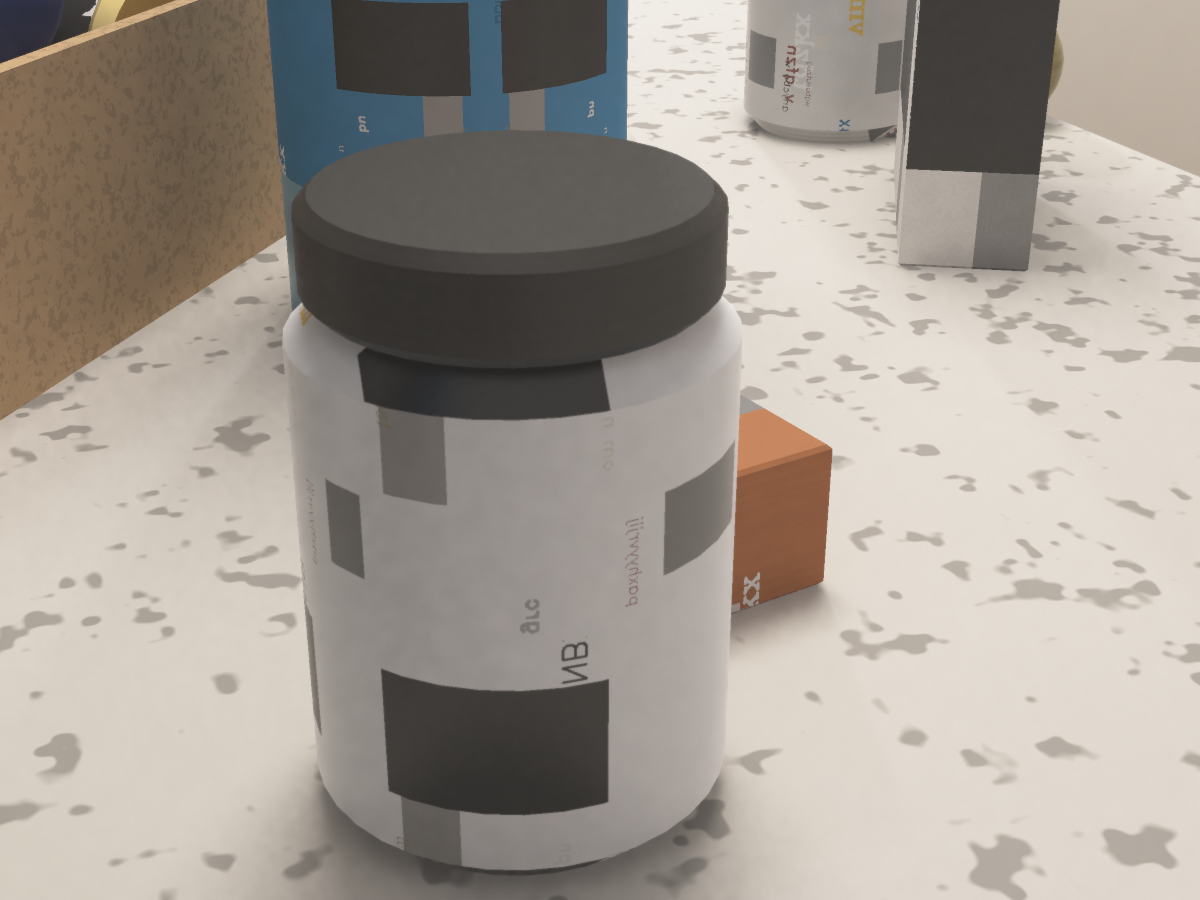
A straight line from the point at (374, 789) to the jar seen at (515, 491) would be 56mm long.
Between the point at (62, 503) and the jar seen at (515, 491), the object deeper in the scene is the point at (62, 503).
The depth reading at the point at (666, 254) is 212mm.
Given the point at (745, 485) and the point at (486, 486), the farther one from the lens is the point at (745, 485).
